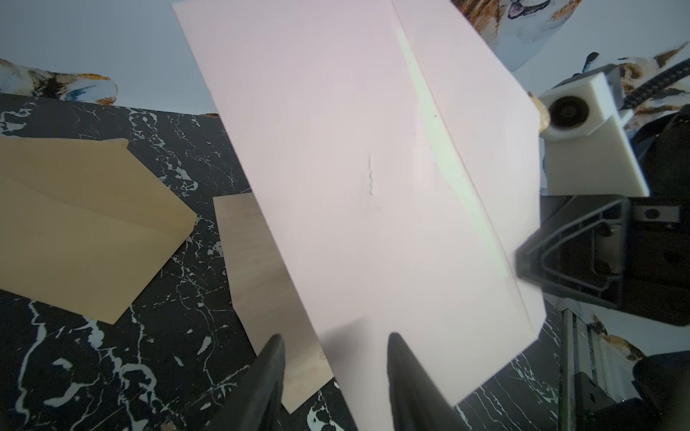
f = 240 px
- If a depth image from this camera shows near things brighter, would the brown envelope seen at (x=94, y=223) appear brighter than the pink envelope seen at (x=382, y=123)?
- no
- If horizontal pixel positions are counted from the image's right edge, is the brown envelope seen at (x=94, y=223)'s value larger or smaller than the gripper's?
- larger
- To have a horizontal scan of the image reach the brown envelope seen at (x=94, y=223) before the pink envelope seen at (x=382, y=123), should it begin at the left or right edge?
- left
- Considering only the brown envelope seen at (x=94, y=223) and the pink envelope seen at (x=382, y=123), is the brown envelope seen at (x=94, y=223) in the foreground or the background?
- the background
